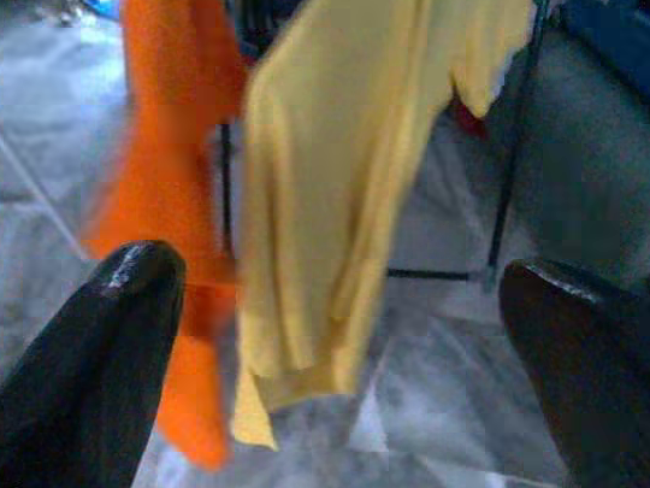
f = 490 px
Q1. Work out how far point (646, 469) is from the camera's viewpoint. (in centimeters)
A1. 6.4 cm from the camera.

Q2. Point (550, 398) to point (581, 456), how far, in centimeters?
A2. 1.0 cm

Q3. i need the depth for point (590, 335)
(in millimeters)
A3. Estimated at 73 mm.

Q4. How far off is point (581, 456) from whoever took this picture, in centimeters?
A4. Maybe 7.7 cm.

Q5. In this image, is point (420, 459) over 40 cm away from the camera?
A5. yes

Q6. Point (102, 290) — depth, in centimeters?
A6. 7.2 cm, roughly.

